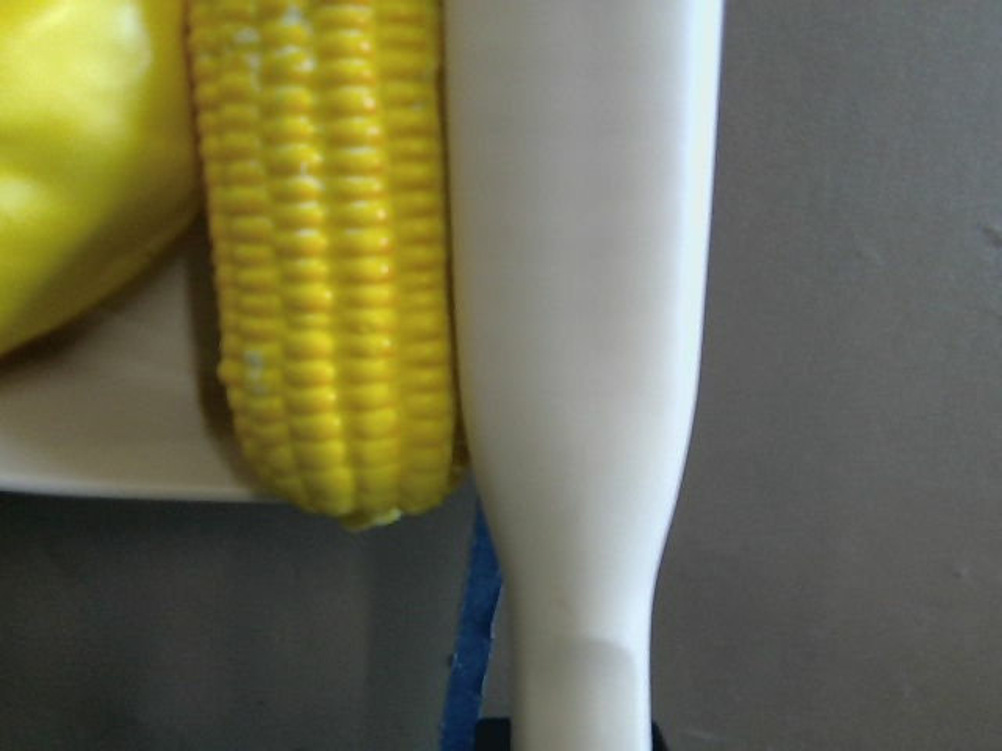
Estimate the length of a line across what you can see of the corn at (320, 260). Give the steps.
Physical size ~ 4.1 cm
Edges: (214, 266), (446, 255)
Size in pixels = sqrt((446 - 214)**2 + (266 - 255)**2) = 232 px
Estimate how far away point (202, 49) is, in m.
0.117
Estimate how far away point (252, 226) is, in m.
0.119
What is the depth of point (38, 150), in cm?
11.5
